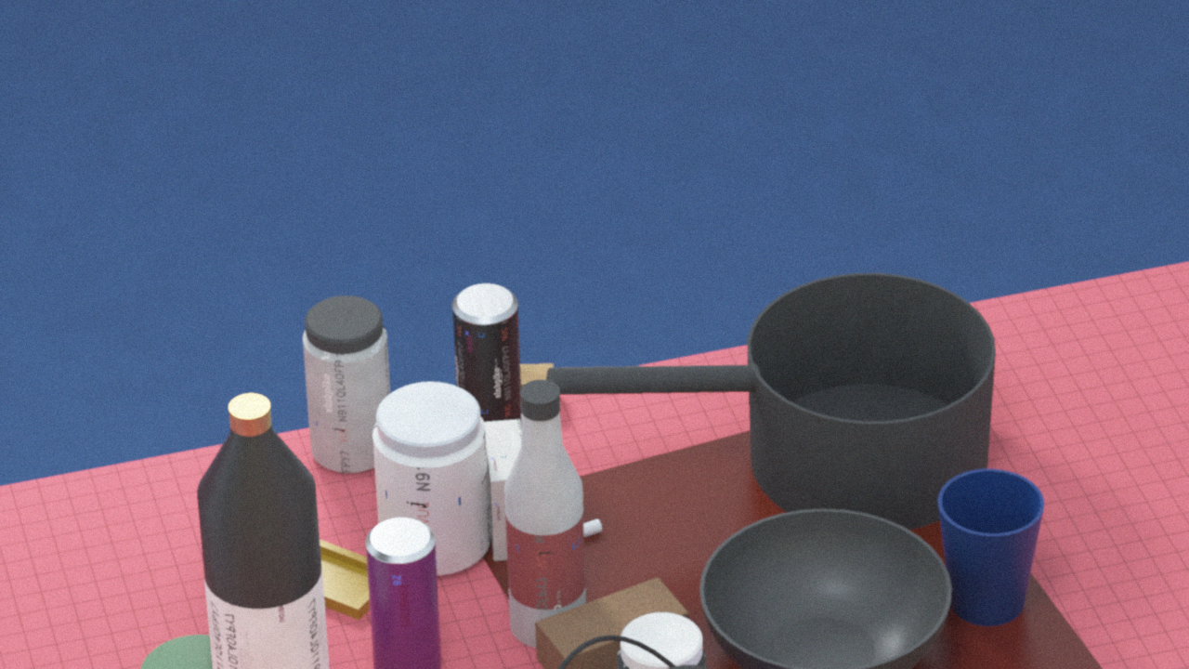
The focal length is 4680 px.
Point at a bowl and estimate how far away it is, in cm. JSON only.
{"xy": [825, 593], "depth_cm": 368.0}
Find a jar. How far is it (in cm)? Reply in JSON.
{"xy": [435, 468], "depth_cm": 365.0}
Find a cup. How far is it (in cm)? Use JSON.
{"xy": [989, 543], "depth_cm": 359.5}
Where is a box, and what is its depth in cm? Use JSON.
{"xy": [600, 623], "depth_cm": 361.4}
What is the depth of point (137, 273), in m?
5.415
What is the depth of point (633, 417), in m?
3.883
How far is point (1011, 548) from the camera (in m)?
3.603
